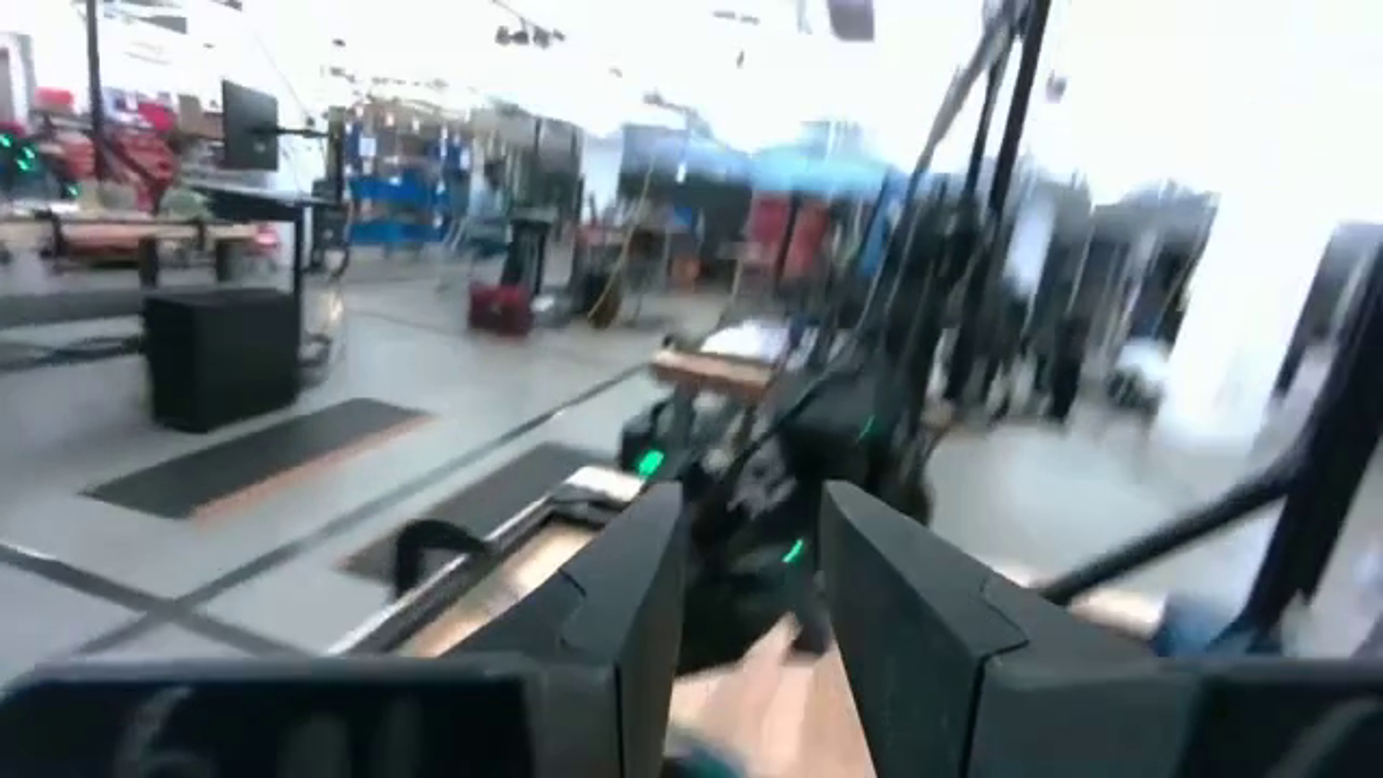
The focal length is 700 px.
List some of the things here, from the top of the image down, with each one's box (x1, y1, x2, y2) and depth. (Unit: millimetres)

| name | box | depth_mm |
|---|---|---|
| black monitor | [223, 80, 279, 171] | 3770 |
| blue storage shelf | [346, 102, 469, 249] | 5463 |
| red box | [467, 283, 534, 337] | 5349 |
| black box | [143, 290, 300, 432] | 3042 |
| black floor mat | [86, 398, 426, 519] | 2611 |
| black floor mat | [341, 443, 612, 584] | 3100 |

